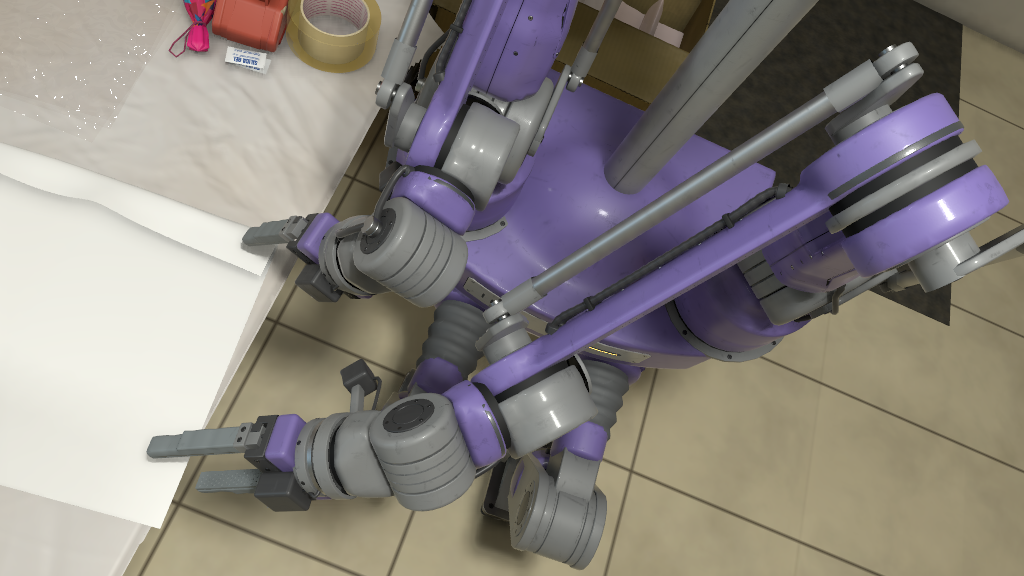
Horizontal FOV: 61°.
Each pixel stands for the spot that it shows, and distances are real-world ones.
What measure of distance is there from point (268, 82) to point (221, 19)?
88 mm

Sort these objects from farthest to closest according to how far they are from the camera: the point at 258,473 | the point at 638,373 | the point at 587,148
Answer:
the point at 638,373 → the point at 587,148 → the point at 258,473

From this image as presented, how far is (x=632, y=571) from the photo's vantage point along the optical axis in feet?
4.750

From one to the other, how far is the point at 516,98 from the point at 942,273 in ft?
1.351

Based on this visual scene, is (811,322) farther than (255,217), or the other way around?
(811,322)

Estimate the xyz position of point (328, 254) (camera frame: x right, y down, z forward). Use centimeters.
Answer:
(-15.5, -2.8, 74.2)

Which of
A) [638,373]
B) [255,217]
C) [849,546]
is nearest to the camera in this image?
[255,217]

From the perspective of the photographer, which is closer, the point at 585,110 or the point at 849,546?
the point at 585,110

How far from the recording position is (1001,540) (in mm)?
1677

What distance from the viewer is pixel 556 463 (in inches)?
43.21

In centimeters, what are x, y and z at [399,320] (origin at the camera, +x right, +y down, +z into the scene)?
(-19.8, 5.7, 154.2)

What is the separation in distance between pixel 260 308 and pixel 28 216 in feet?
0.795

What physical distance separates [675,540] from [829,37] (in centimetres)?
140.8

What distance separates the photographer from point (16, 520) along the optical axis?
2.446ft

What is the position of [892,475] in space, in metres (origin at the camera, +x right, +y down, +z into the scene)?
(0.727, 0.358, 1.677)

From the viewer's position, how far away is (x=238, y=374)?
4.653ft

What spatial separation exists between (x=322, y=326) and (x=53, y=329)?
680 millimetres

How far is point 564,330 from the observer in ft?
2.210

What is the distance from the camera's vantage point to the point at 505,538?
1.415 metres

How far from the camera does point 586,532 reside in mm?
1046

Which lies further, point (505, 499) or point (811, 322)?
point (811, 322)

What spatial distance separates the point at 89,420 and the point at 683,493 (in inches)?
40.82

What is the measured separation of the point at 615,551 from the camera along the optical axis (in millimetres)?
1456
